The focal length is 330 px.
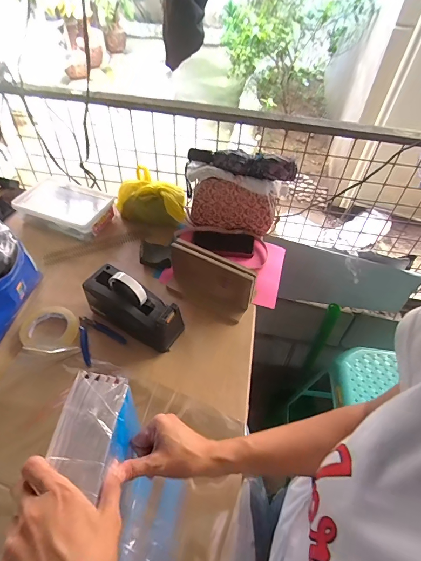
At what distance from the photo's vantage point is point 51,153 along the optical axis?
39.38 inches

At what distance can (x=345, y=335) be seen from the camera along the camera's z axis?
138.0 cm

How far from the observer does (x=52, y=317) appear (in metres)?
0.730

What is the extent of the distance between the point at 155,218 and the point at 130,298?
0.355 metres

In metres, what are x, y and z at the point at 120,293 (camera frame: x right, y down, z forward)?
(-0.181, 0.026, 0.666)

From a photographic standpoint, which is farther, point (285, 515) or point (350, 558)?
point (285, 515)

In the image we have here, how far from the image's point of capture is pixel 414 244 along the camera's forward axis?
108.2 centimetres

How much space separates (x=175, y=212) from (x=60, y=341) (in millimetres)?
448

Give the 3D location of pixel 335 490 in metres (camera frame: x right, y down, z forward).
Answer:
(0.089, 0.149, 0.236)

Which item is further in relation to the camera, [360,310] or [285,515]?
[360,310]

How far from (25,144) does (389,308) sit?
4.384 ft

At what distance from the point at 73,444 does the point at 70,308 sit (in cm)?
47.3

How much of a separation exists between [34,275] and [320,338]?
1108 millimetres

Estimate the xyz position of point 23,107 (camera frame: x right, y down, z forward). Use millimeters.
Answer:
(-500, -464, 891)

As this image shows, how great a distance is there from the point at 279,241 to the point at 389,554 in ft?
3.121

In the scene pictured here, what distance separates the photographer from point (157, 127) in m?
0.882

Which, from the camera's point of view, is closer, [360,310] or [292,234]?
[292,234]

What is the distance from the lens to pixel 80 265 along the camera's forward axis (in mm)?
828

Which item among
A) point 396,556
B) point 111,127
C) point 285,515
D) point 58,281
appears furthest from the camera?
point 111,127

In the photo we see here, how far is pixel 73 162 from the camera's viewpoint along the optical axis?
1.017m

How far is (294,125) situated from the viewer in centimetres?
82.2

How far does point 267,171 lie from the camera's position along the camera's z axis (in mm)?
855

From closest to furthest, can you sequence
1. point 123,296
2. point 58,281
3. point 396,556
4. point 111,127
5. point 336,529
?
point 396,556
point 336,529
point 123,296
point 58,281
point 111,127
